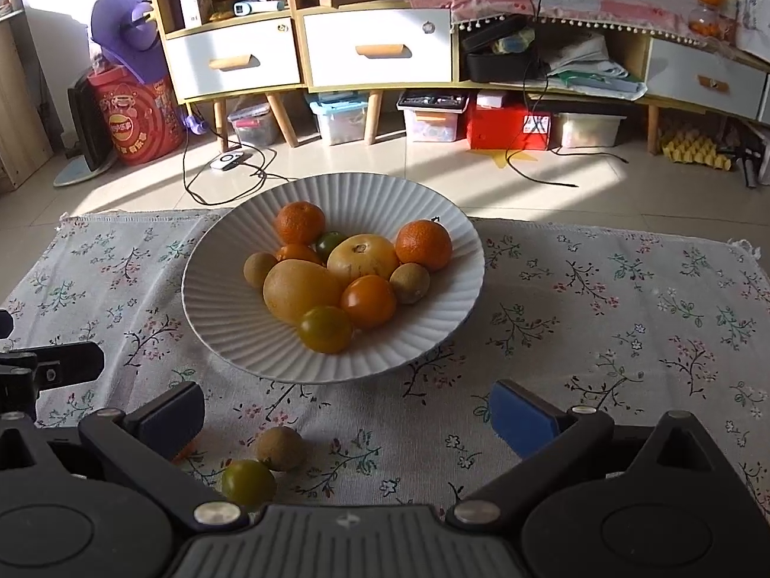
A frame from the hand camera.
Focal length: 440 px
The width of the loose kiwi is 1.1 inches.
The direct distance between the white ribbed bowl located at column 232, row 318 and the loose kiwi located at column 279, row 447 works out to 3.9 inches.
When the white ribbed bowl and the green tomato are compared by camera distance, the farther is the white ribbed bowl.
